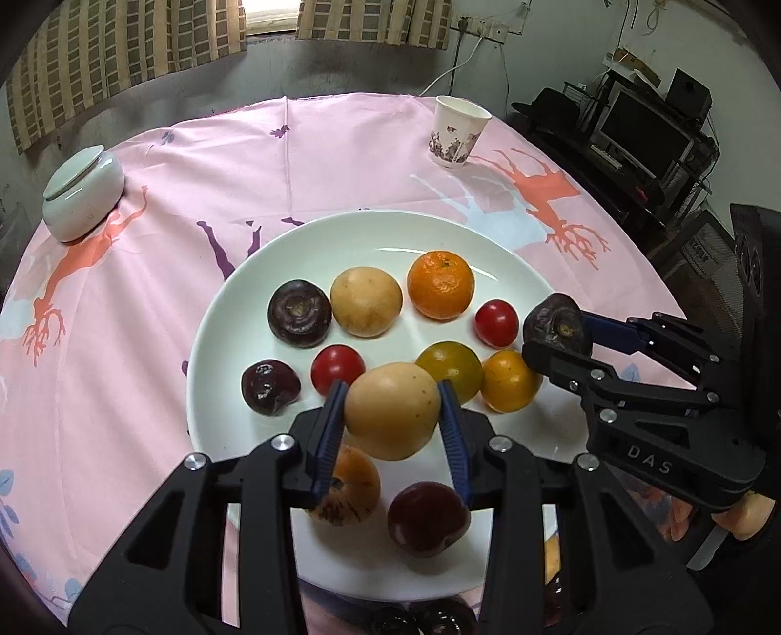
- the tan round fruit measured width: 0.034 m
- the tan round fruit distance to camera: 0.095 m
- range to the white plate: 0.218 m
